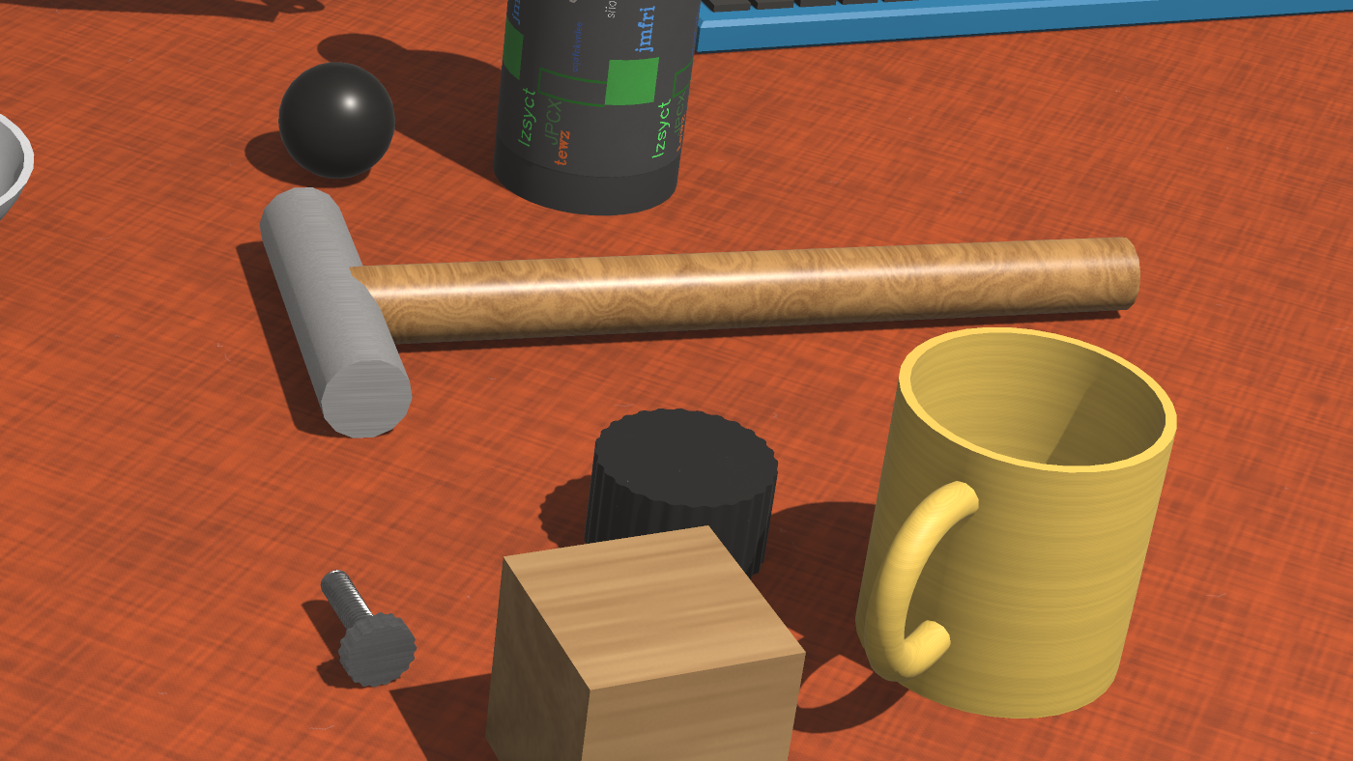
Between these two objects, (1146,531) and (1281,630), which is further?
(1281,630)

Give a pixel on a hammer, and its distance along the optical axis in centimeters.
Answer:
(638,295), 86.0 centimeters

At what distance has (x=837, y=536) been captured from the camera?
789 millimetres

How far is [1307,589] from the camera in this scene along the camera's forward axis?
2.603 ft

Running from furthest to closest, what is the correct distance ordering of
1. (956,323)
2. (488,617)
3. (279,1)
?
(279,1), (956,323), (488,617)

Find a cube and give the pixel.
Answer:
[640, 656]

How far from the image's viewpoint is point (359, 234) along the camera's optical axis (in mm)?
915

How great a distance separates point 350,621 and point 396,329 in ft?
0.504

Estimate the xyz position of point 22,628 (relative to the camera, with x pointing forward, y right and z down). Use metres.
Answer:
(0.707, -0.169, 0.064)

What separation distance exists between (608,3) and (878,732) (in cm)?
30.1

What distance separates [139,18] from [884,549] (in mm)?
450

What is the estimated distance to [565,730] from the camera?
25.11 inches

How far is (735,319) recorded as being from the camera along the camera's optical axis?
0.875 metres

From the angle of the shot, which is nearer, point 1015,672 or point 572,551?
point 572,551

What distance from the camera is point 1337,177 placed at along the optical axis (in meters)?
1.046

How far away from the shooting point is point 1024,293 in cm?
90.2

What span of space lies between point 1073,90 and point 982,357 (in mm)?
367

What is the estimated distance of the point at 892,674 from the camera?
0.692 meters

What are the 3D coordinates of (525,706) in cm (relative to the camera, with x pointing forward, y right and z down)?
(66.1, -3.6, 7.9)
